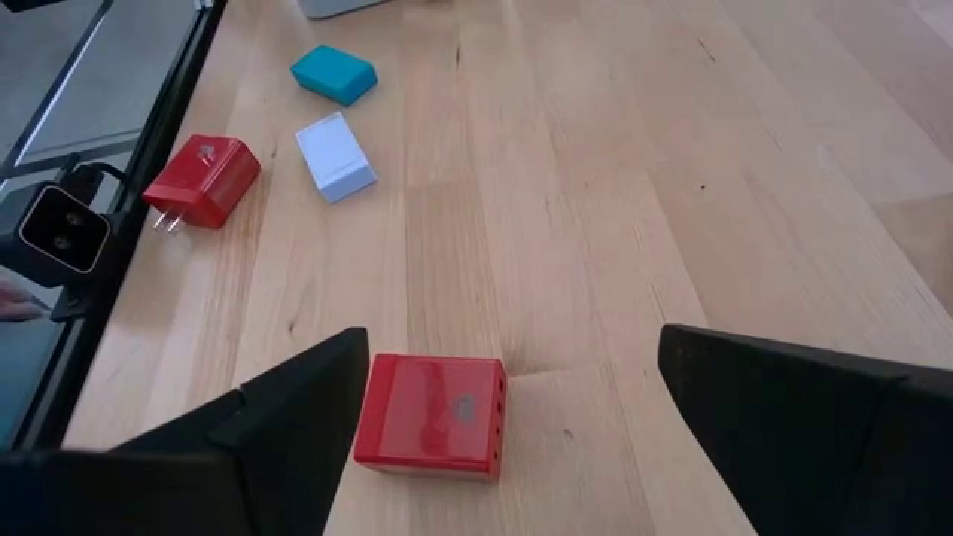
Applying a synthetic depth-of-field filter focused right near the lens, which would lose more detail, the red plug block at column 206, row 177 or the red plug-like block at column 435, row 399?
a: the red plug-like block b: the red plug block
Answer: b
To find the red plug block at column 206, row 177 in the image after spotting the red plug-like block at column 435, row 399, should I look right or left?
a: right b: left
Answer: b
If the red plug-like block at column 435, row 399 were spun around to face directly toward the red plug block at column 206, row 177, which side of the picture would it be facing, left or right?
a: right b: left
Answer: b
Is 'go left' good advice for getting the gripper to the blue block at column 332, row 73, judging by the camera view?
a: no b: yes
Answer: b
